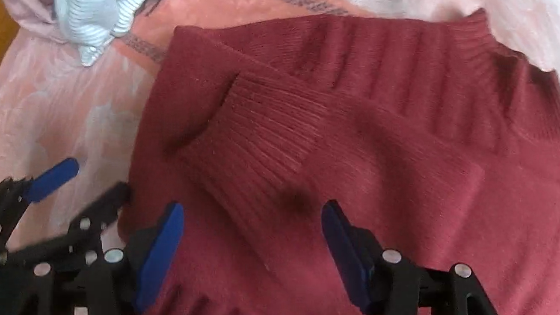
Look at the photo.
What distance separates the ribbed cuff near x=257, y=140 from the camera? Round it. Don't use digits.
fifteen centimetres
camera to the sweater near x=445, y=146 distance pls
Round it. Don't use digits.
twelve centimetres
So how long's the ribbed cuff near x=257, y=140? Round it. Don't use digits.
nine centimetres
